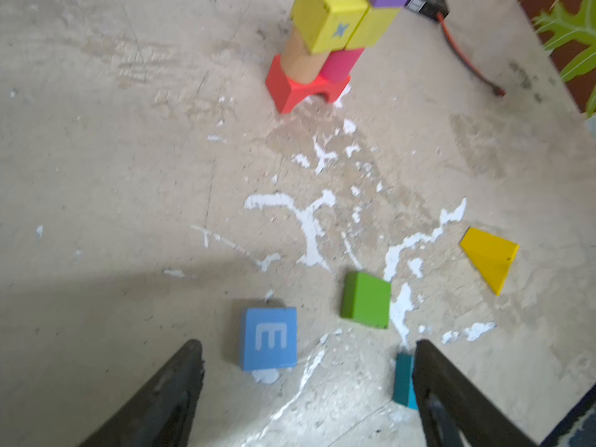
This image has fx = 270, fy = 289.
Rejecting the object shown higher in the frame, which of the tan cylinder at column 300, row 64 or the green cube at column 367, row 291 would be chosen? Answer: the green cube
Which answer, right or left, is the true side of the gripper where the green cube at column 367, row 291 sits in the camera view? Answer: right
